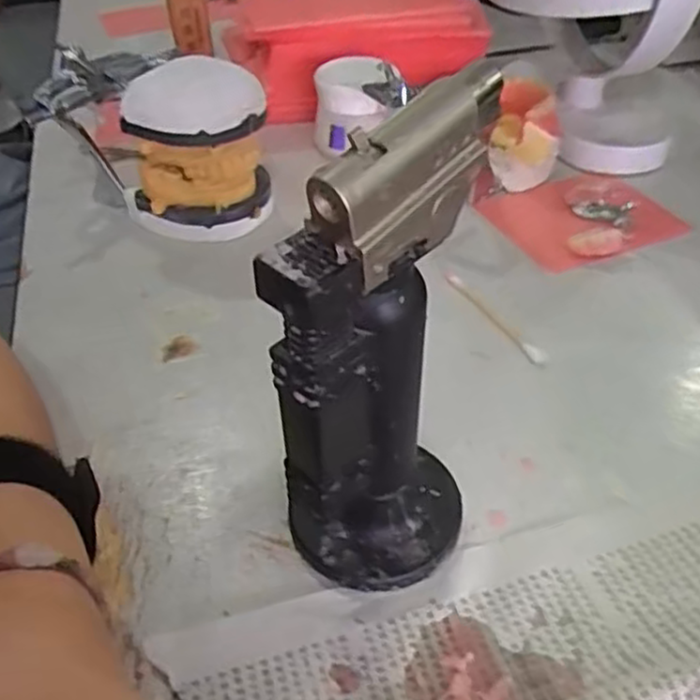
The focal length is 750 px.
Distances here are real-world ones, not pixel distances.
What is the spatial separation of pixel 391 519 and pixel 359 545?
1.4 centimetres

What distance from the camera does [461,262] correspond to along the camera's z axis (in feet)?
1.245

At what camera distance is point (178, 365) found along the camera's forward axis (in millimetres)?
331

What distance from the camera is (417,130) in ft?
0.569

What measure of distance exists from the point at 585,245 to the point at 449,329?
3.80 inches

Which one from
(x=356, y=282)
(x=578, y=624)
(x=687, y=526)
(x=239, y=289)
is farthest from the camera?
(x=239, y=289)

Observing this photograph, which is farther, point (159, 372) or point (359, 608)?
point (159, 372)

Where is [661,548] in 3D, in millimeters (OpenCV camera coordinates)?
(108, 68, 258)

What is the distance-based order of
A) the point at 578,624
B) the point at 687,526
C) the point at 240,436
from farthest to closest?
the point at 240,436, the point at 687,526, the point at 578,624

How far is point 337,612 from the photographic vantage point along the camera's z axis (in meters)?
0.240

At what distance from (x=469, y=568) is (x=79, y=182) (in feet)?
1.107

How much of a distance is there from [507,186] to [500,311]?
12.0cm

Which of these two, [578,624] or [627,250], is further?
[627,250]

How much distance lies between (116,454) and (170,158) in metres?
0.158

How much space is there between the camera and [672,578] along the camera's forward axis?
248 mm

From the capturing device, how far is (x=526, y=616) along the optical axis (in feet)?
0.784

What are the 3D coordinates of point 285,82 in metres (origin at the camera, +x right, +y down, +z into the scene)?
(-0.041, -0.171, 0.478)

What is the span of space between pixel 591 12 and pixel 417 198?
28.4cm

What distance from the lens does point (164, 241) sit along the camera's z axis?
15.83 inches

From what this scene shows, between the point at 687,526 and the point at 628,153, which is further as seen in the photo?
the point at 628,153

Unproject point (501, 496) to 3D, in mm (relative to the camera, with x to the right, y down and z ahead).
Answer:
(56, 54, 274)

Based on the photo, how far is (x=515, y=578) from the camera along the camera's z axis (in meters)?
0.249

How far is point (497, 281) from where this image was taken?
0.369 metres
